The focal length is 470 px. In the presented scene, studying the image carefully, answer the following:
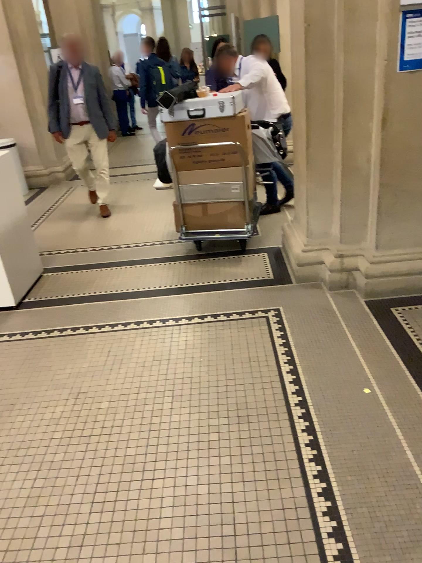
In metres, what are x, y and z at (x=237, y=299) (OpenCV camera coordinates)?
(0.17, 0.13, 3.16)

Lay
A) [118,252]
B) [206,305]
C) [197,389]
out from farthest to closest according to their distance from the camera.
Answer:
[118,252] > [206,305] > [197,389]

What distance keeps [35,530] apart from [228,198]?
255cm

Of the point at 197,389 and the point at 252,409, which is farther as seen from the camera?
the point at 197,389

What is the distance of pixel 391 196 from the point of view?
109 inches

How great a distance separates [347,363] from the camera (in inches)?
94.7

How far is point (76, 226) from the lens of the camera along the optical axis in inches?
193

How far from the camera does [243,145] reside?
3.45 meters

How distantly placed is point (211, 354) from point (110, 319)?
2.71 ft

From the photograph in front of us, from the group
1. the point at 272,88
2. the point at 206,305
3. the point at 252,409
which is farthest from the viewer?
the point at 272,88

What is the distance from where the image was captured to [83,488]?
1849 millimetres

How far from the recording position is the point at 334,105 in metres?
2.77

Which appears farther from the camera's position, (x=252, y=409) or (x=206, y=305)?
(x=206, y=305)

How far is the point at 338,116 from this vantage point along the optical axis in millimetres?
2787

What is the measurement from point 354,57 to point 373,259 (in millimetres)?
1190

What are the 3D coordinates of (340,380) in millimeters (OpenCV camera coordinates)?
(629, 491, 2285)

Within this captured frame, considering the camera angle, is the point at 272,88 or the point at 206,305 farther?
the point at 272,88

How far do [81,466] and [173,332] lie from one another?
1058 mm

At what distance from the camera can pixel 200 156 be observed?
3498 millimetres

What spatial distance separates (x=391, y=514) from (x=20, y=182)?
3.17 meters

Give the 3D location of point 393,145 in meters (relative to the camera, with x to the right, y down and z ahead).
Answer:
(1.02, -0.76, 2.64)

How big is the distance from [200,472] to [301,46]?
247 centimetres

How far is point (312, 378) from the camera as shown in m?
2.32
